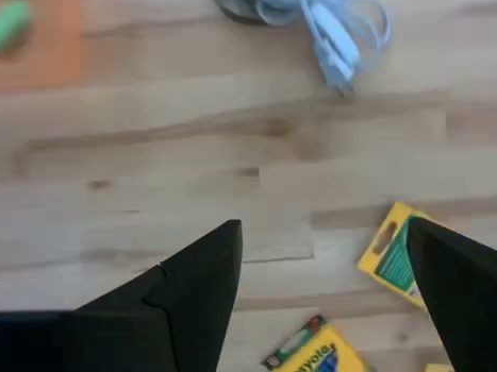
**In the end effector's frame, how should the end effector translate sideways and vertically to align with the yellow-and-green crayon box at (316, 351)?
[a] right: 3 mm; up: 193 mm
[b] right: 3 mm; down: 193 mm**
b

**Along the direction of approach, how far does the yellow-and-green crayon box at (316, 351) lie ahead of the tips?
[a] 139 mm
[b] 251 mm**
a

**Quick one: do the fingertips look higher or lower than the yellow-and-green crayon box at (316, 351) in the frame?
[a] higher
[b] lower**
a

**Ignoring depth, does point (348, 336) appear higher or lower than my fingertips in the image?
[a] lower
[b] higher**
a

